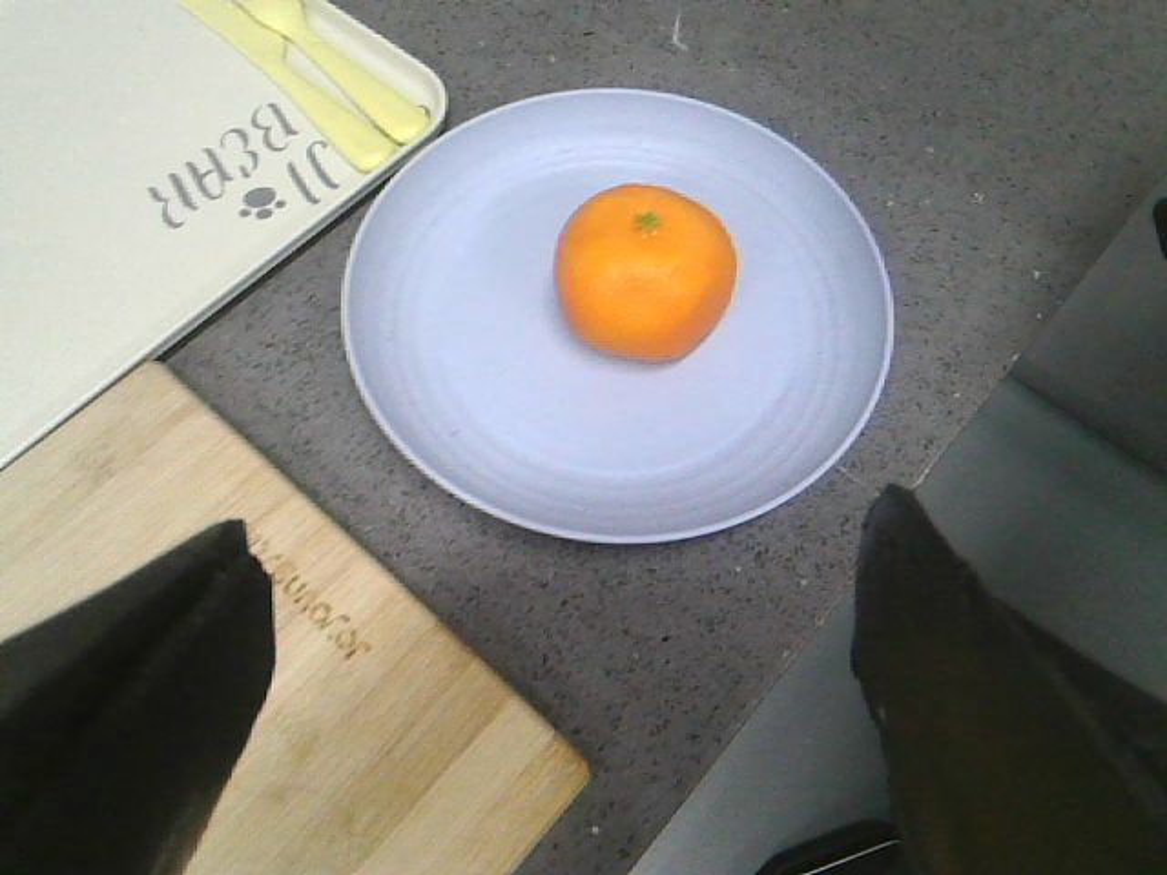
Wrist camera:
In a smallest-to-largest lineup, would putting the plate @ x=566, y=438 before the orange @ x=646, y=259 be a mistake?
Yes

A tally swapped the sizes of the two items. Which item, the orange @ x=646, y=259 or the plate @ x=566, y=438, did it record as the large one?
The orange

